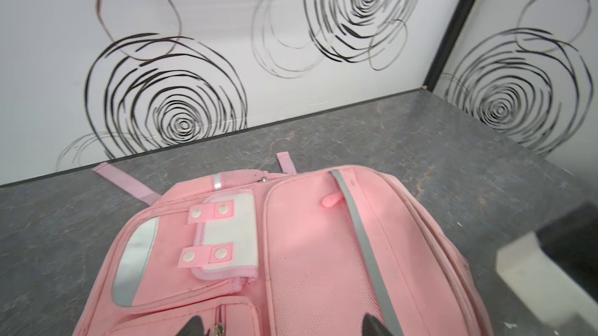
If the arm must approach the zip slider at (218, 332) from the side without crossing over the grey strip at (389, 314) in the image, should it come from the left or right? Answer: Left
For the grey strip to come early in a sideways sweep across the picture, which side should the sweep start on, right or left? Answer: Right
